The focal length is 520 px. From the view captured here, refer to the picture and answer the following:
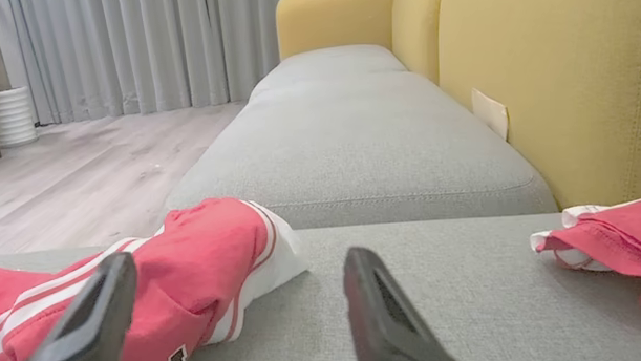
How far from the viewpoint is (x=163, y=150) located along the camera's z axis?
2.645 meters

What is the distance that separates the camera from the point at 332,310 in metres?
0.349

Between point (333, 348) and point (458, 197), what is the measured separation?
0.432 m

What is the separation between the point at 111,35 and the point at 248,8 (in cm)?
105.8

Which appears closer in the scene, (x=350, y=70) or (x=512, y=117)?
(x=512, y=117)

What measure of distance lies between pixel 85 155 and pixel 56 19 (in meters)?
1.687

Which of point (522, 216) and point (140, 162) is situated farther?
point (140, 162)

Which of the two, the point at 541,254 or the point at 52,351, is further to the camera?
the point at 541,254

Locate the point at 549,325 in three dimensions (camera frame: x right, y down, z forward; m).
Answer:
(0.134, 0.087, 0.325)

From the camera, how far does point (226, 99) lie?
3.964 meters

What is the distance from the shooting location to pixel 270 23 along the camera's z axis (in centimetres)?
380.0

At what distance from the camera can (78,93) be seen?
12.962 feet

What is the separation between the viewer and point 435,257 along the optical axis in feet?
1.382

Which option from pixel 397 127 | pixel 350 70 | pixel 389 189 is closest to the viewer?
pixel 389 189

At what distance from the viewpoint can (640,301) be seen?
13.61 inches

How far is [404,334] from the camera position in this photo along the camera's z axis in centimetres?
8.4

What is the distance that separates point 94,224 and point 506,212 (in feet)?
4.563

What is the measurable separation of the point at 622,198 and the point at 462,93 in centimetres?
72.3

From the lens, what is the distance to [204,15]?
377.3 cm

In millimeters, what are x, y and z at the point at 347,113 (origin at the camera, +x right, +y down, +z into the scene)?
(51, -133, 1082)

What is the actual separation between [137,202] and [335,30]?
1.567 m

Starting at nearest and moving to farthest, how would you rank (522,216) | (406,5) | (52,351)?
(52,351) → (522,216) → (406,5)

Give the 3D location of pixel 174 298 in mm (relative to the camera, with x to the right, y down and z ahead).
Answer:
(-76, 62, 260)
